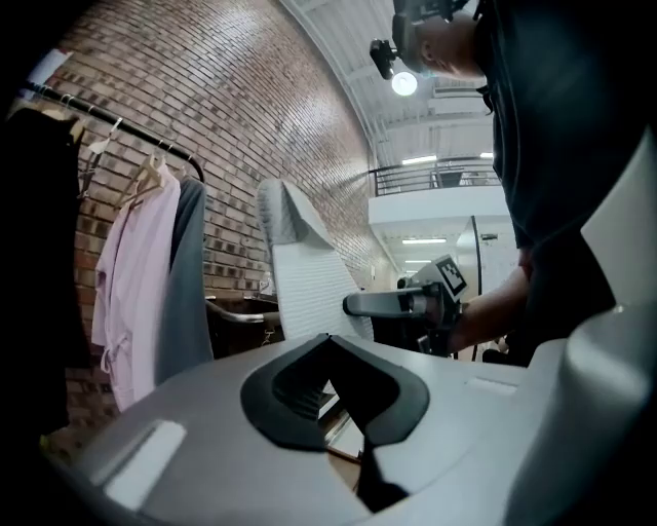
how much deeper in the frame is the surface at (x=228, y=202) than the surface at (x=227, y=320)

0.35 m

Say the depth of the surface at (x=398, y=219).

2.89 m

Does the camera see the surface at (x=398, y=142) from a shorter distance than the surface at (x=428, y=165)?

No

